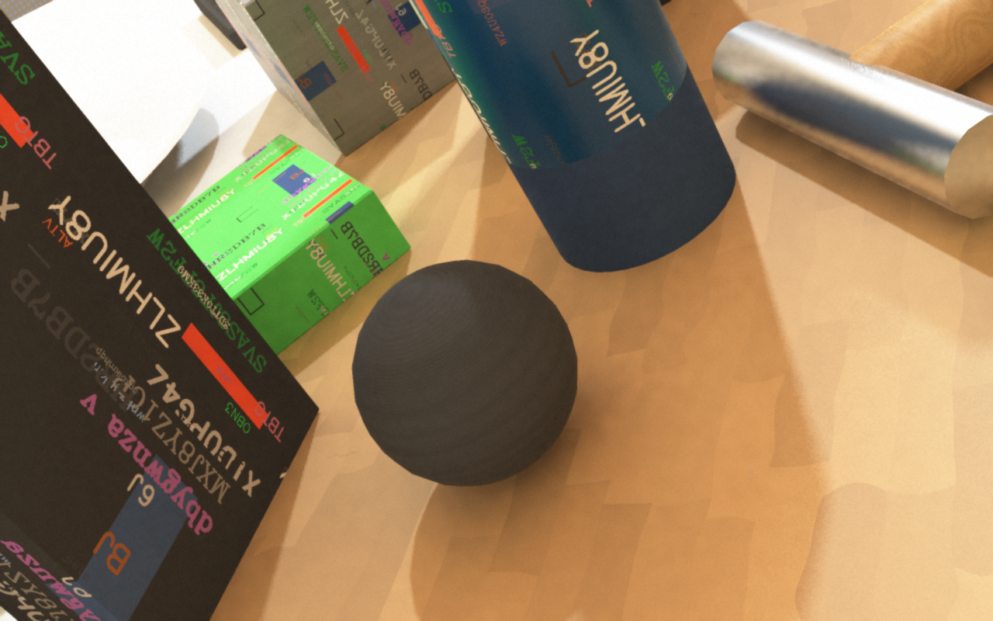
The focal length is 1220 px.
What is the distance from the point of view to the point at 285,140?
488 mm

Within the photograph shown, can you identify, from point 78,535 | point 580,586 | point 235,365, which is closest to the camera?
point 580,586

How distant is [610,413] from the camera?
31.4 centimetres

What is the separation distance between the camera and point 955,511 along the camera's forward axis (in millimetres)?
242

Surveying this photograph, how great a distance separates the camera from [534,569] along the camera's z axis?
0.285 metres

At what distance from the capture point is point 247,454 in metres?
0.350

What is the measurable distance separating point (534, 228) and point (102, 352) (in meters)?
0.149

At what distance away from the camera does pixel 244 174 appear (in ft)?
1.581

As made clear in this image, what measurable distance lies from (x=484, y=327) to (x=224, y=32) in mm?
496

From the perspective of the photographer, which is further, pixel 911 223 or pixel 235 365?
pixel 235 365

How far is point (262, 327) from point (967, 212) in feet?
0.748

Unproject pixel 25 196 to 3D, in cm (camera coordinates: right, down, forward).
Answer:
(-11.6, -2.8, 29.9)

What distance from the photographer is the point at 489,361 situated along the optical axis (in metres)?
0.280

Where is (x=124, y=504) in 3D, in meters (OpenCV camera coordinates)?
(-0.095, 0.050, 0.310)

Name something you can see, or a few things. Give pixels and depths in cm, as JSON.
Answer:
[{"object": "ball", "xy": [465, 372], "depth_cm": 27.8}]

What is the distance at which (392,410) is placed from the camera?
11.23 inches

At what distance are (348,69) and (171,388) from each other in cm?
21.3
